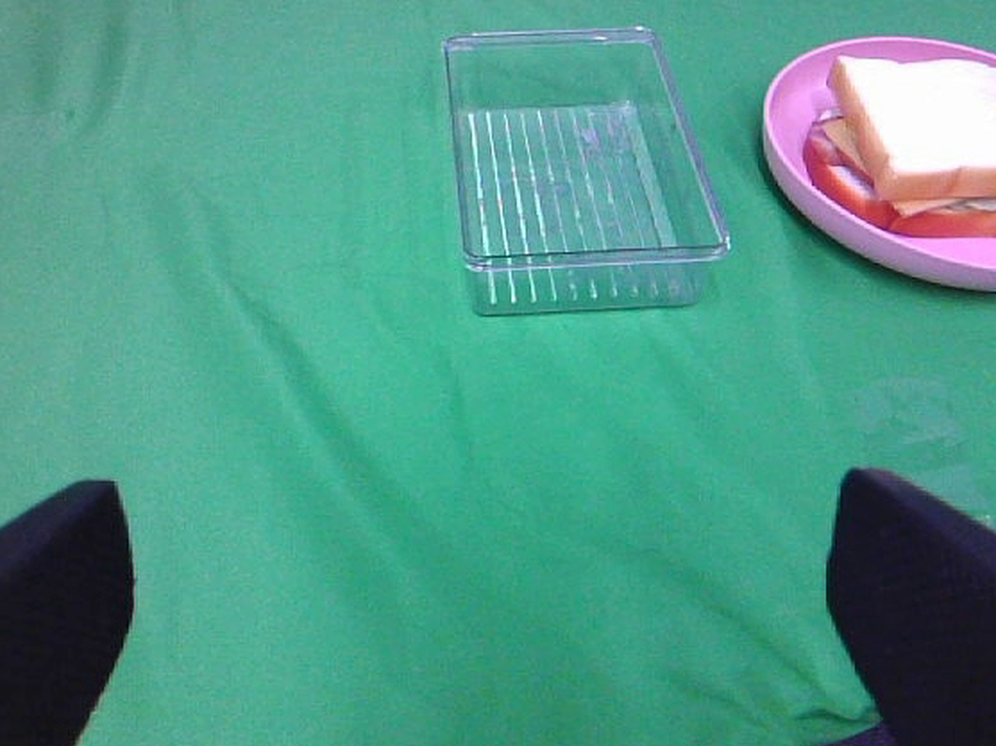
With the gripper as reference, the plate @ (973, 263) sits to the right.
